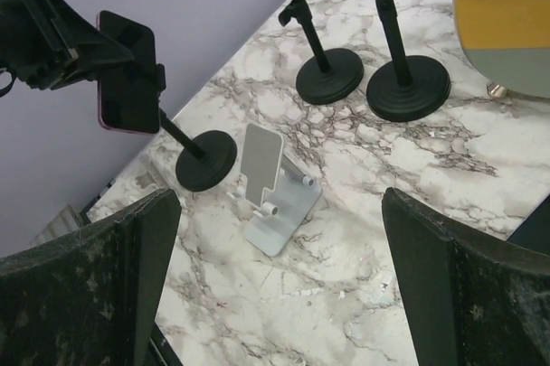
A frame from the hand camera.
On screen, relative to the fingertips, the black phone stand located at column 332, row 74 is higher.
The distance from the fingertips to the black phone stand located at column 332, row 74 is 0.434m.
